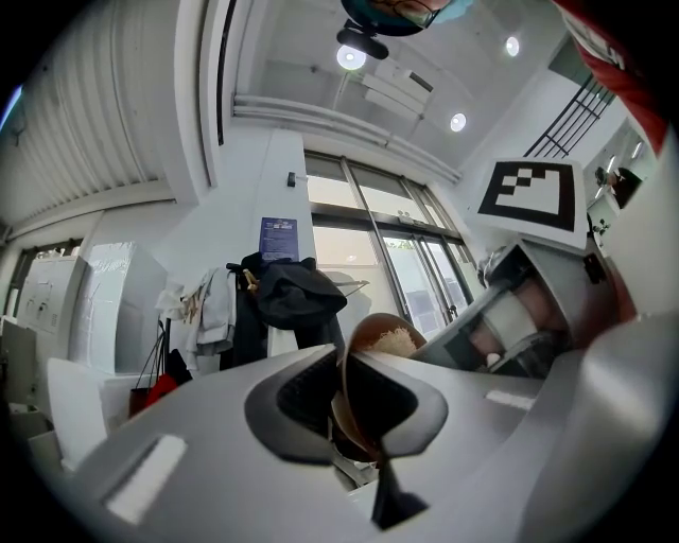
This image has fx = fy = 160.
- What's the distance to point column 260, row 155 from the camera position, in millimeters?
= 1761
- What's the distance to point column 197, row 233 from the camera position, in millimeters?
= 1016
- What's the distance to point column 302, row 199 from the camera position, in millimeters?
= 1558
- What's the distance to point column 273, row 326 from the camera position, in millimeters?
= 552
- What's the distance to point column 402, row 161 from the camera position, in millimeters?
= 3458
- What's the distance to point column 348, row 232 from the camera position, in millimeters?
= 2132
